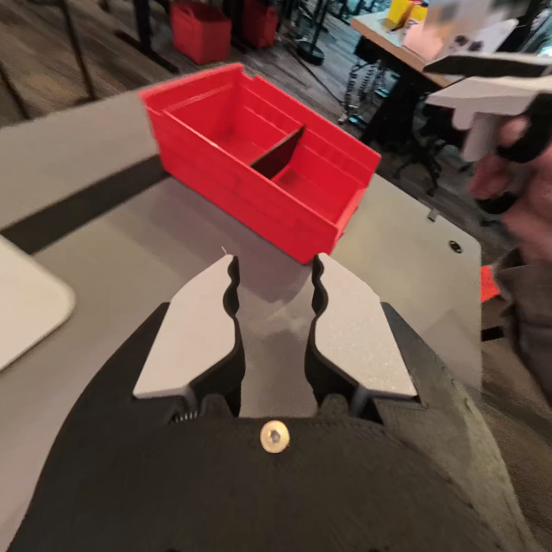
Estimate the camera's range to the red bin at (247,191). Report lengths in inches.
11.6 in
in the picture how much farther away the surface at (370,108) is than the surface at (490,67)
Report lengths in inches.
98.2 in
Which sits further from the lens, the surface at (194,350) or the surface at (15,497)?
The surface at (15,497)
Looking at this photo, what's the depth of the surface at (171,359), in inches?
2.7 in
